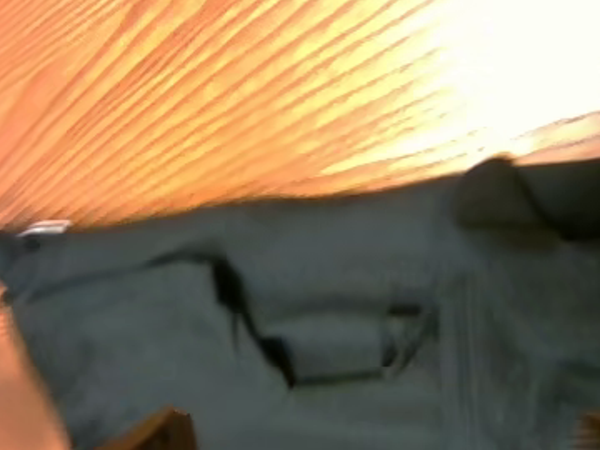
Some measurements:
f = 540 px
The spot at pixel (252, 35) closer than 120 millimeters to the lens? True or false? False
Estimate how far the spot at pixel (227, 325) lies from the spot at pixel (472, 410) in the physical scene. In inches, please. Approximately 6 inches.
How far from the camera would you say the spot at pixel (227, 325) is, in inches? The camera is 12 inches from the spot at pixel (227, 325).
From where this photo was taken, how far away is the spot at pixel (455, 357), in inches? It's roughly 10 inches from the lens.
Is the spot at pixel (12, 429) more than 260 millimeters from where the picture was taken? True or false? True
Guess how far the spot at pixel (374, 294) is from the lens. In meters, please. The camera is 0.27 meters from the spot at pixel (374, 294).
